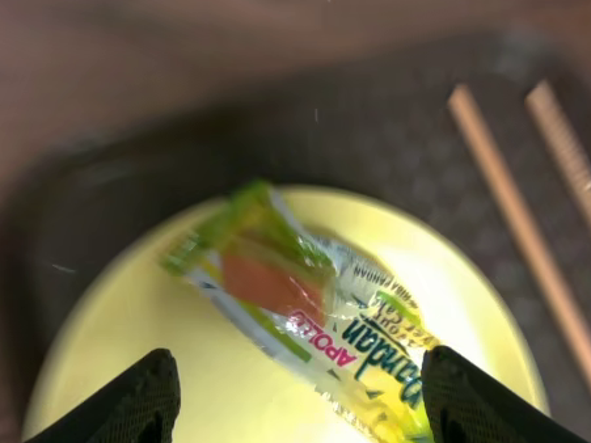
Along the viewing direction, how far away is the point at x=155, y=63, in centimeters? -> Approximately 21.9 centimeters.
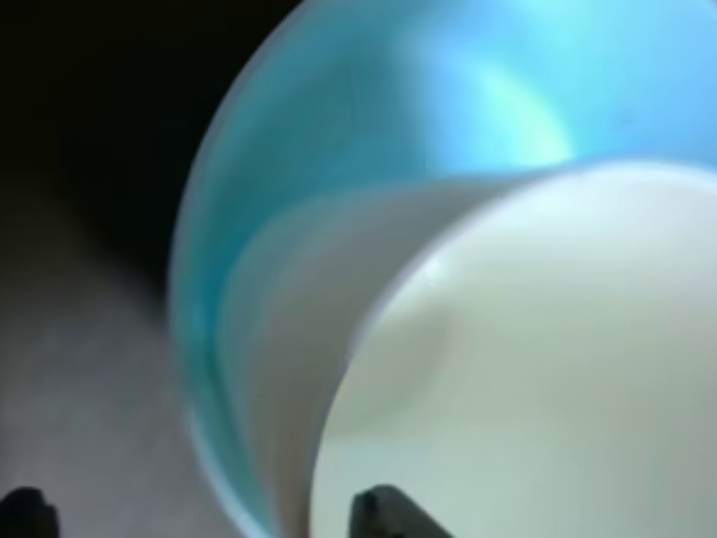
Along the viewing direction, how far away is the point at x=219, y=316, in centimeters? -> Approximately 13.4 centimeters.
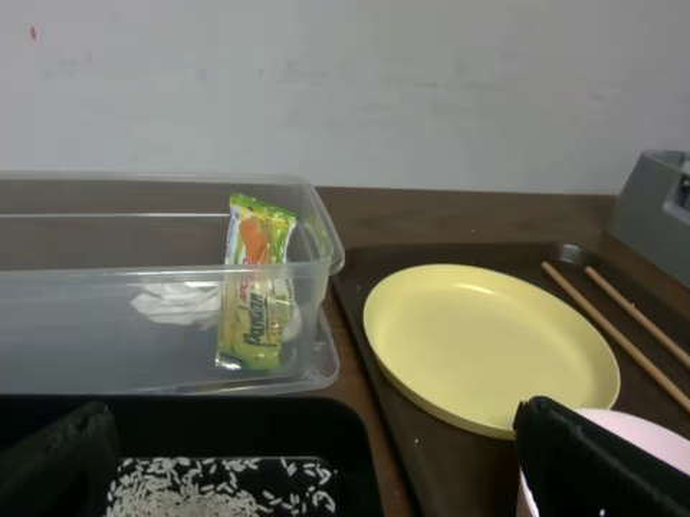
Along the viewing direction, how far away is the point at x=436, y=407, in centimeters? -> Approximately 30.0 centimeters.
